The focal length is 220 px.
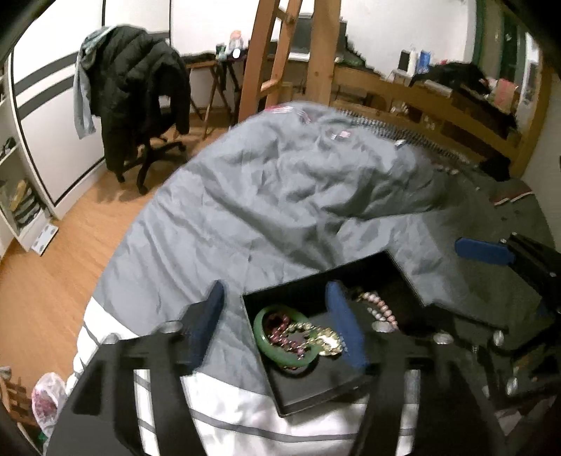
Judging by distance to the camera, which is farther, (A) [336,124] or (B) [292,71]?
(B) [292,71]

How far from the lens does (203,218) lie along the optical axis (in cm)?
29.7

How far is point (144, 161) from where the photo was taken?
1220 millimetres

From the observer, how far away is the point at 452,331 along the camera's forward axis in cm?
7.5

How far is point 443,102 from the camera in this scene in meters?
0.543

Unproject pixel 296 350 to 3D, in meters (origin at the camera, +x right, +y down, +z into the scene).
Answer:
(0.019, 0.125, 0.207)

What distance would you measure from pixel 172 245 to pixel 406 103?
34.87 inches

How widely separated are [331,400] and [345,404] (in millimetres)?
17

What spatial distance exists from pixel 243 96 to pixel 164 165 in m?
1.198

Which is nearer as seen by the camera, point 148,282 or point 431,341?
point 431,341

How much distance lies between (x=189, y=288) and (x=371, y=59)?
2103 mm

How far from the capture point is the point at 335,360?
0.673 feet

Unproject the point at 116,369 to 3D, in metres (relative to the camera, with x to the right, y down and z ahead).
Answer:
(-0.058, 0.049, 0.049)

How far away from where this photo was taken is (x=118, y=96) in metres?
0.653

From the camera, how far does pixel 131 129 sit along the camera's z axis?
84.2cm

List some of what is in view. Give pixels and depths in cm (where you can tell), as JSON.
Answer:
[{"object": "box", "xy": [315, 393], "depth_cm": 18.1}, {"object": "green bangle", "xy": [261, 333]}]

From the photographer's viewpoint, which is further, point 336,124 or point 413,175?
point 336,124

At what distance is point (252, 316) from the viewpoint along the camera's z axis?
0.201 m
